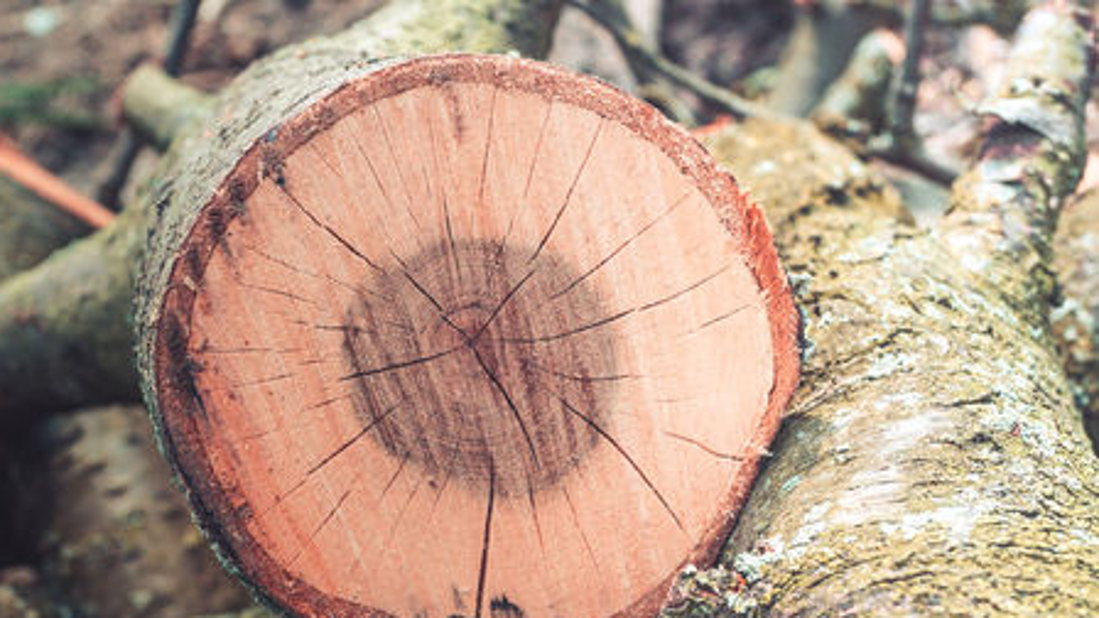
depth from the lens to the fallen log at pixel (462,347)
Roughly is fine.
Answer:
It's roughly 490 mm from the lens.
